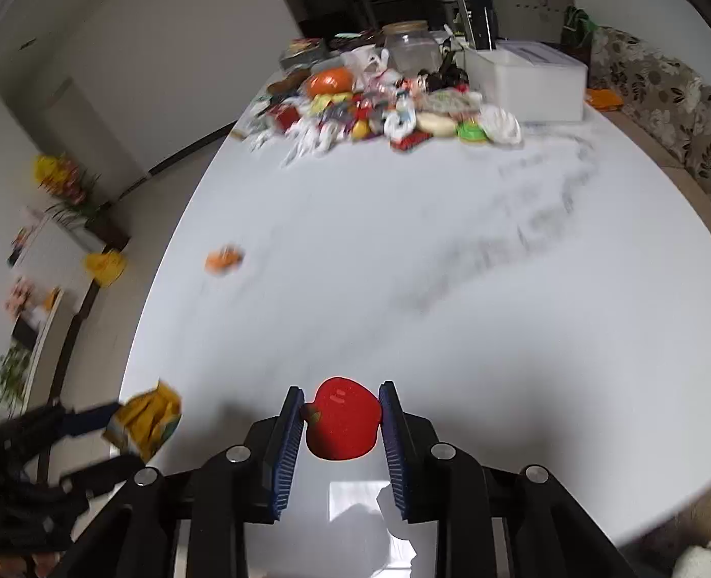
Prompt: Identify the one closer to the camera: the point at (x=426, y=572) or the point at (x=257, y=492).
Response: The point at (x=257, y=492)

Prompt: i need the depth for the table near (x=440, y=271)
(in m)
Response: 0.272 m

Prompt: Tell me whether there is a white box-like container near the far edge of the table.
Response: Yes, there is.

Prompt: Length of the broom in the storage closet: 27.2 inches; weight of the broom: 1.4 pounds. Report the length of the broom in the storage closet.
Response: The broom in the storage closet is 27.2 inches long.

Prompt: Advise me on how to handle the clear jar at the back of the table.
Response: Grip it gently but securely around its body and keep it upright, as it may be breakable.

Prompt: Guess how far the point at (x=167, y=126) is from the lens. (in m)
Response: 2.707 m

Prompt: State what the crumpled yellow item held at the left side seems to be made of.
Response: It seems to be made of thin plastic or foil, like a wrapper.

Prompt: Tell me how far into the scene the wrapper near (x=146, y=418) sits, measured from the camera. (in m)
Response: 0.144 m

